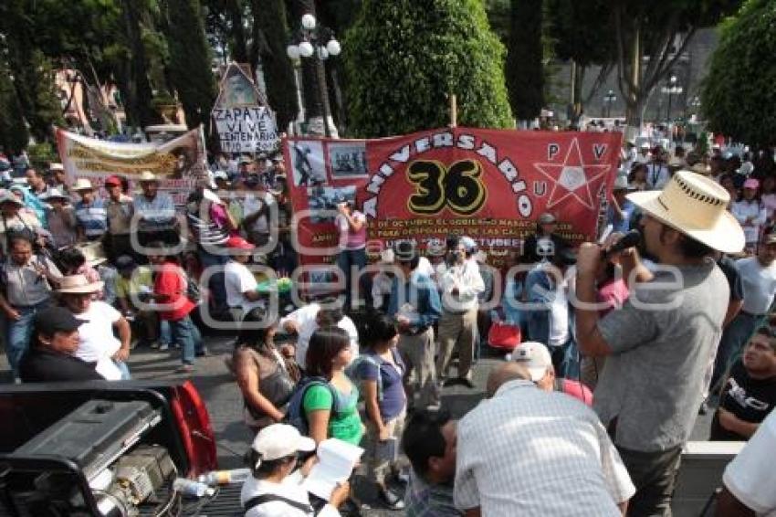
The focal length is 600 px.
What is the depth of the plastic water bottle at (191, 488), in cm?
300.8
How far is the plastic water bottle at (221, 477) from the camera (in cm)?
315.6
